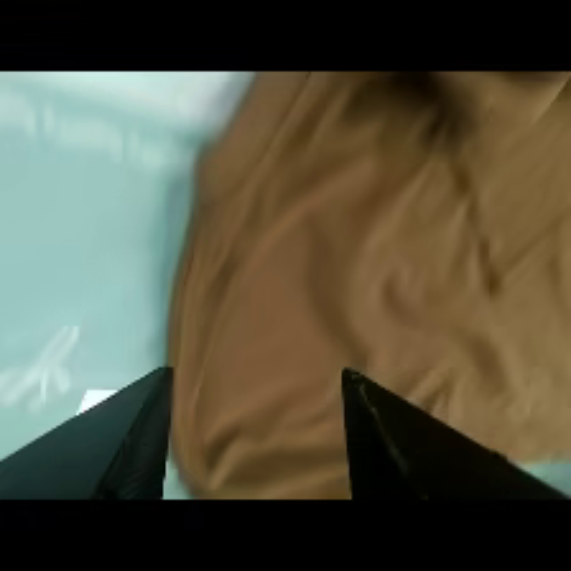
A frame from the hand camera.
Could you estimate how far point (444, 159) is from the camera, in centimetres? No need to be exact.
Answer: 35
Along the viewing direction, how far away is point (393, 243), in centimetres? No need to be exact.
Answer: 36
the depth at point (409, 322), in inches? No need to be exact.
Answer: 15
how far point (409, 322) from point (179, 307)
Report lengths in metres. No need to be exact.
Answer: 0.16
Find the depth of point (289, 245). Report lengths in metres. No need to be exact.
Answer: 0.32
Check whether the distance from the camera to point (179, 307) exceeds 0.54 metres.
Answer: No.
